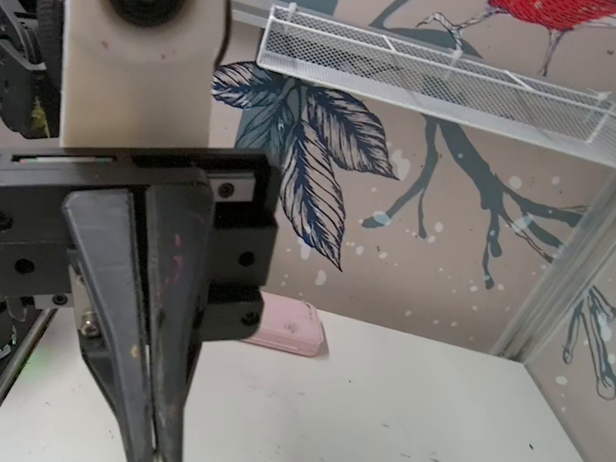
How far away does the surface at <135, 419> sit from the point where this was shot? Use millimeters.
103 mm
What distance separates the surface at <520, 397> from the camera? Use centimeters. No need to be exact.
76 cm
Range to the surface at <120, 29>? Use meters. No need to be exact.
0.11 m
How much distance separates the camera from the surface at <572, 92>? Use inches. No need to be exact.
27 in
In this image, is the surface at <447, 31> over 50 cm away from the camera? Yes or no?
yes
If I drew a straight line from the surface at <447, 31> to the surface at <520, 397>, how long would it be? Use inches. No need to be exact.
19 in
